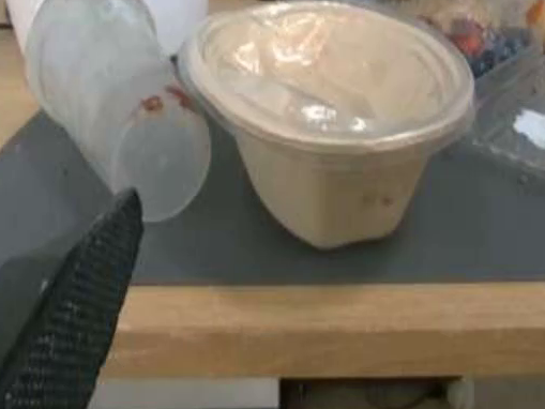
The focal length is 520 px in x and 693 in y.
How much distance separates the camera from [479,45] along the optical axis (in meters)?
0.465

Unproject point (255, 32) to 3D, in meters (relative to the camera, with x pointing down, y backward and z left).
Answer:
(-0.091, -0.361, 0.011)

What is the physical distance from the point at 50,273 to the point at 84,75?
245 mm

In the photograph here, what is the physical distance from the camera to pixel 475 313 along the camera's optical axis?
0.843ft

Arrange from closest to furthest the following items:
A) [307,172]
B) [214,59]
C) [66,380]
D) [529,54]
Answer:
[66,380]
[307,172]
[214,59]
[529,54]

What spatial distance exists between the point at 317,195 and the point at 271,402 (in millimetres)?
983

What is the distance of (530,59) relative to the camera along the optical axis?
0.454 m

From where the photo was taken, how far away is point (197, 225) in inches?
12.49

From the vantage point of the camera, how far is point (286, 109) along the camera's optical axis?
24.7 centimetres

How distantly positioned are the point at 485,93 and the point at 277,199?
0.206m

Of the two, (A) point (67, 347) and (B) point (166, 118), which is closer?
(A) point (67, 347)

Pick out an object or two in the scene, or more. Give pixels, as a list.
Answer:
- round beige lidded bowl (333, 116)
- clear plastic cup (115, 99)

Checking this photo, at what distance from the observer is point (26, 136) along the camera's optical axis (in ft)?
1.336

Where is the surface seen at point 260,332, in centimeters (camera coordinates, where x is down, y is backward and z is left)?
(4.7, -26.3, 0.5)

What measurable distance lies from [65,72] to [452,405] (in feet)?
3.731

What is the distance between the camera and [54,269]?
0.298ft

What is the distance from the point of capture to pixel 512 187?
1.084 feet

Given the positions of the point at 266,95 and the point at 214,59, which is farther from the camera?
the point at 214,59
